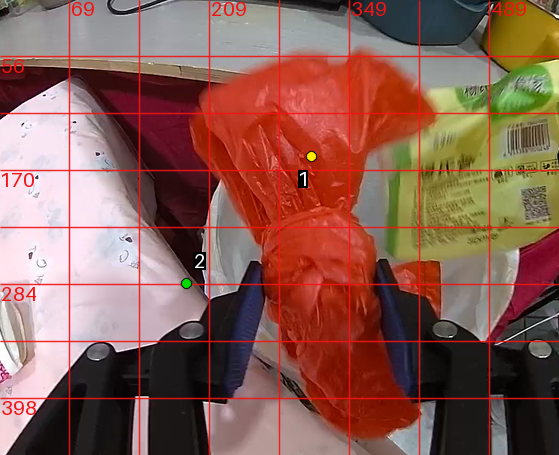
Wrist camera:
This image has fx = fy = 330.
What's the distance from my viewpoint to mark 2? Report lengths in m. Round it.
0.23 m.
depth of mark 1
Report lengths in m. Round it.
0.12 m.
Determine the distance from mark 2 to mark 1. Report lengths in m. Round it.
0.16 m.
